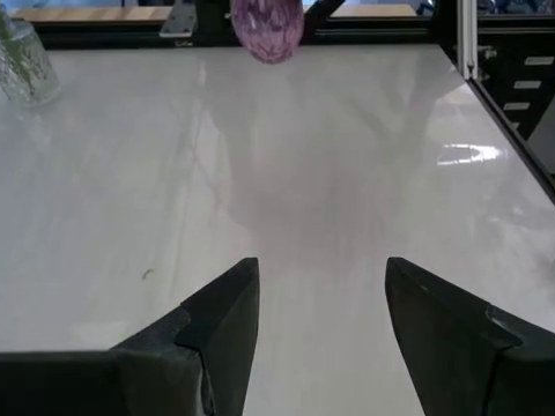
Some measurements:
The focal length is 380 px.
- Looking at this photo, what's the depth of the spot at pixel (380, 242)? Measure in centimetres. Answer in JSON.
- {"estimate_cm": 32.4}
- What's the range from the camera to the spot at pixel (168, 54)? Measure in centimetres. Answer in JSON.
- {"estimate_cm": 57.6}
- Depth of the spot at pixel (223, 320) from the viewer? Measure in centimetres. Answer in JSON.
- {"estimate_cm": 6.9}
